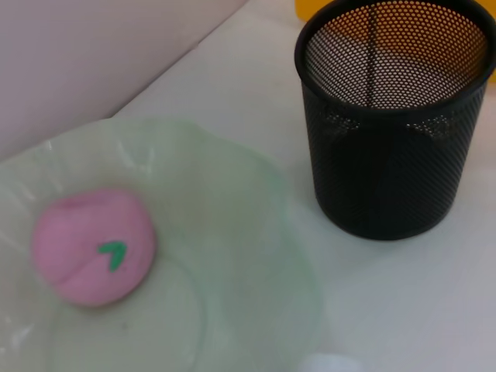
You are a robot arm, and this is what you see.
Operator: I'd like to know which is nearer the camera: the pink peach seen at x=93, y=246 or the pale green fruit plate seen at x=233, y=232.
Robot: pink peach
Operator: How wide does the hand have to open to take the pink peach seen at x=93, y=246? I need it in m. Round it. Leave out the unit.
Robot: 0.06
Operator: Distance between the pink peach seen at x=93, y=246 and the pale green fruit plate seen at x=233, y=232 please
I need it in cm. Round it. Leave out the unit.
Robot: 8
